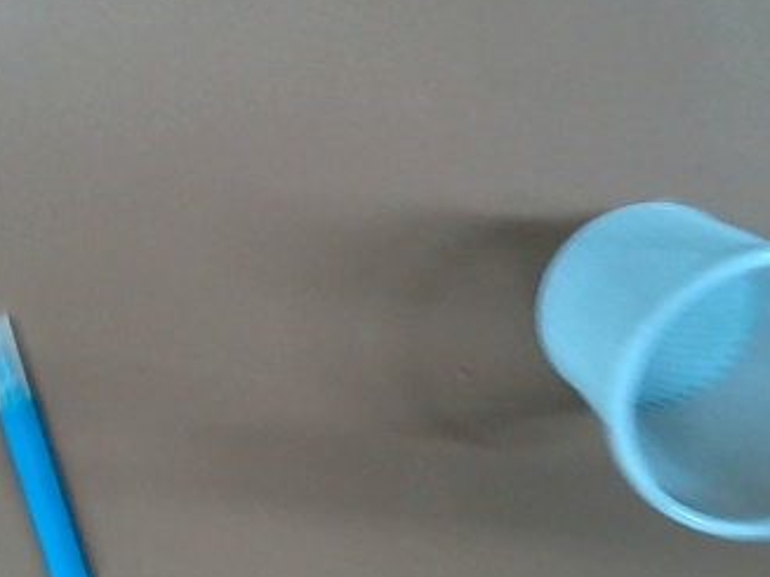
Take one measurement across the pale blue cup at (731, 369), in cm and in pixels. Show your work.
True size ~ 8.5 cm
Edges: (687, 524), (768, 241)
Apparent size = sqrt((768 - 687)**2 + (524 - 241)**2) = 294 px
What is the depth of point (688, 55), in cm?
32.3
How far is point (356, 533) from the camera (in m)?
0.382
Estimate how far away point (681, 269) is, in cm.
26.1
